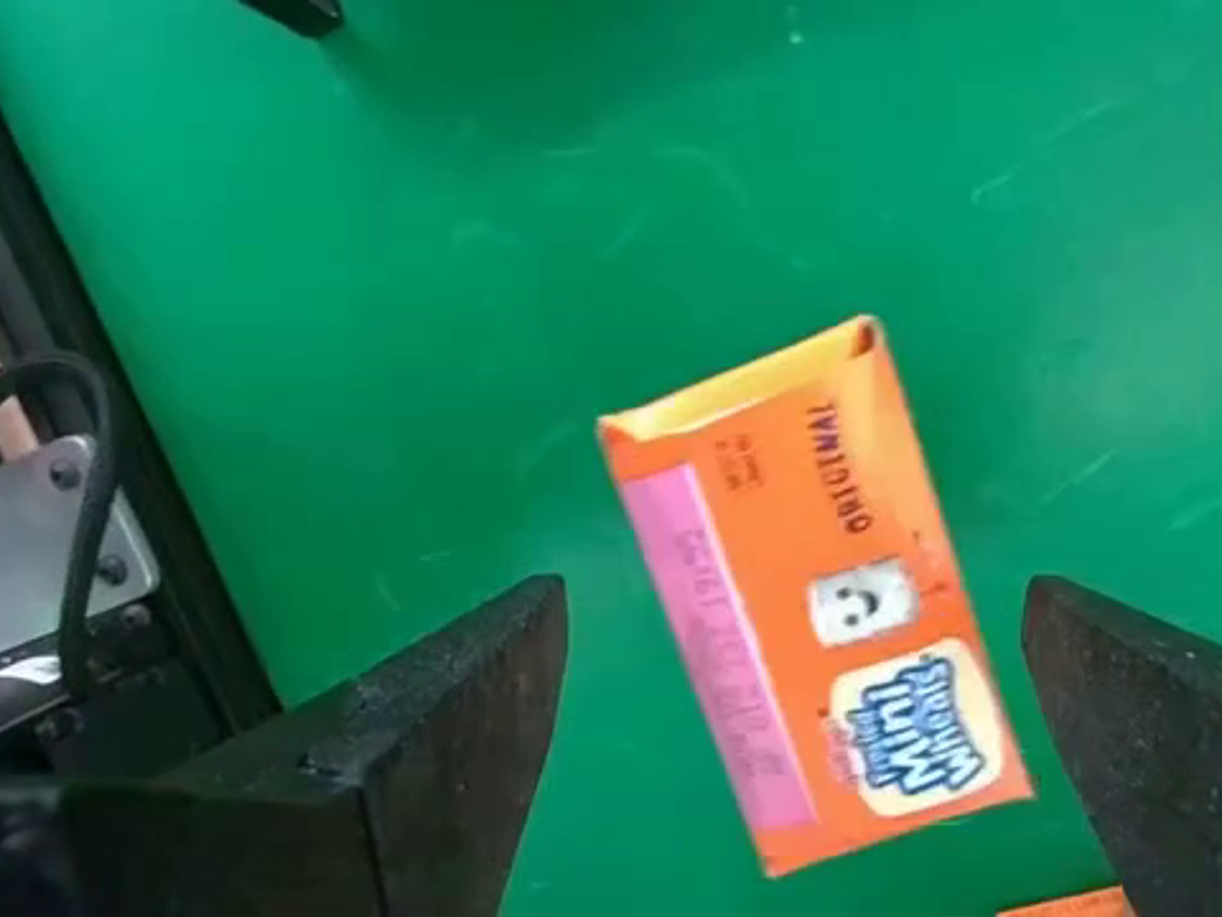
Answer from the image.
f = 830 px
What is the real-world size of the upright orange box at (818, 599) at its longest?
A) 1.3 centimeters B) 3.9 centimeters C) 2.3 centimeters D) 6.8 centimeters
D) 6.8 centimeters

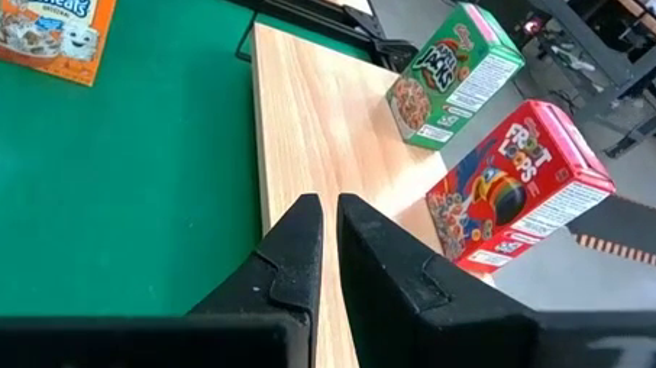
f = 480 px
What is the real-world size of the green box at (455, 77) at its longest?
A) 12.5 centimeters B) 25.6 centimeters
A) 12.5 centimeters

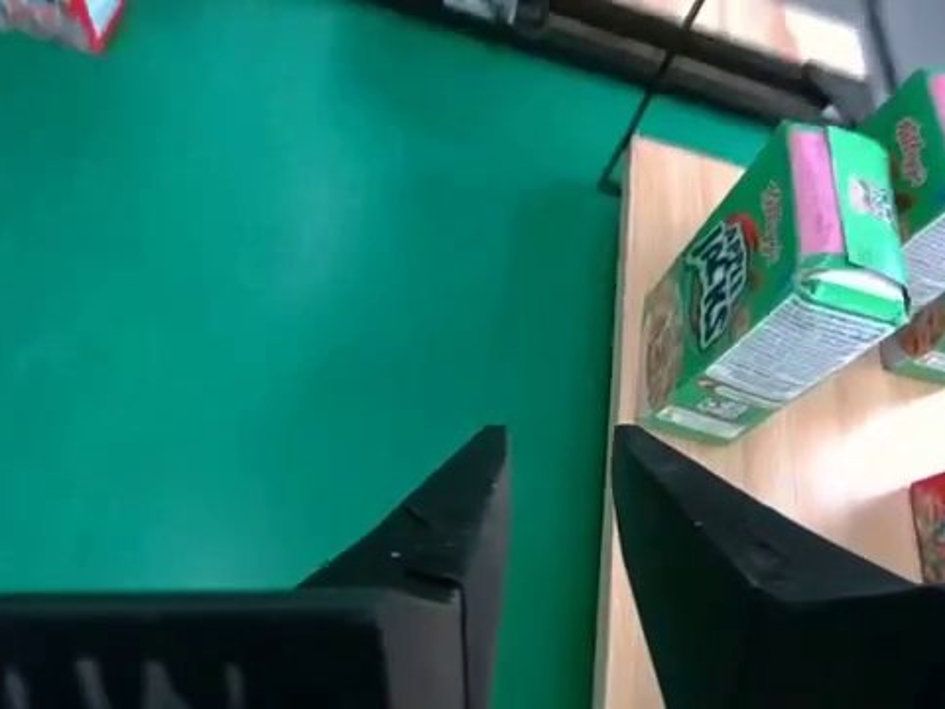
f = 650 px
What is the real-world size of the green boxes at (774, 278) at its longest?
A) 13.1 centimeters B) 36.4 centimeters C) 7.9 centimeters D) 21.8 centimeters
A) 13.1 centimeters

